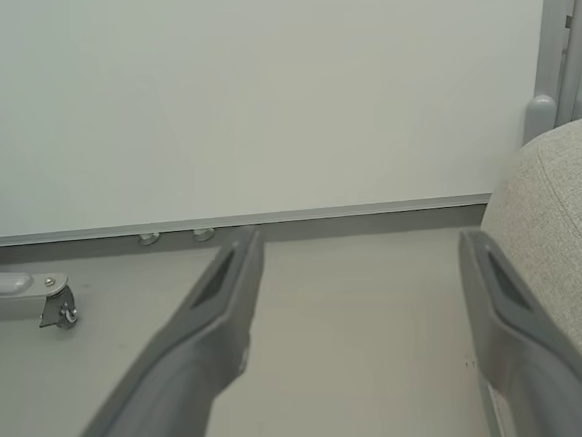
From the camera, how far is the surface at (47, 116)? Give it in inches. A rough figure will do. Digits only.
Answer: 29
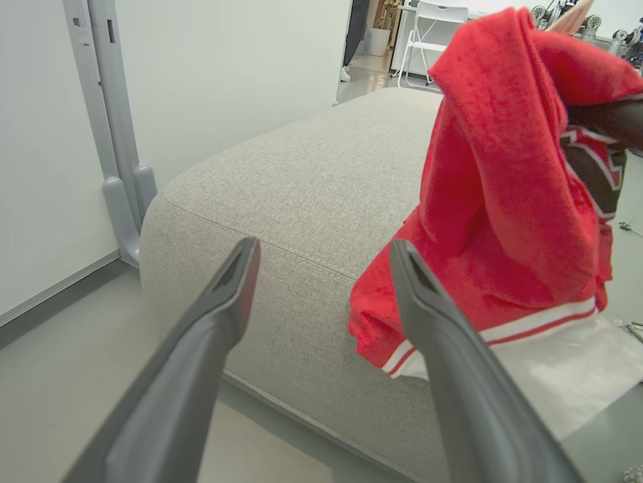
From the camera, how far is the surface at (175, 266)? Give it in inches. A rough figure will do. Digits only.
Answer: 16
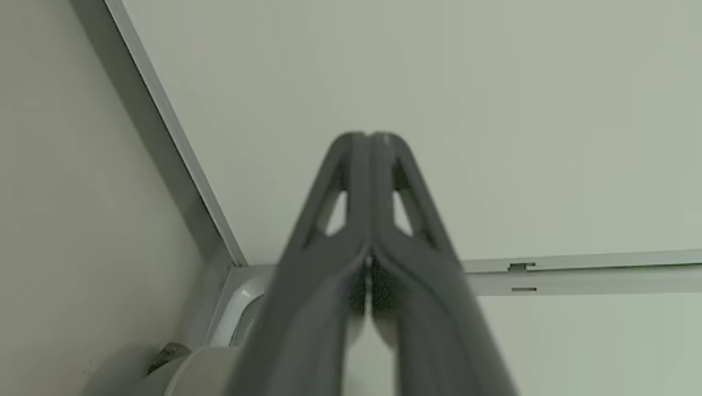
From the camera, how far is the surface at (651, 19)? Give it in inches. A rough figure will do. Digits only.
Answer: 24
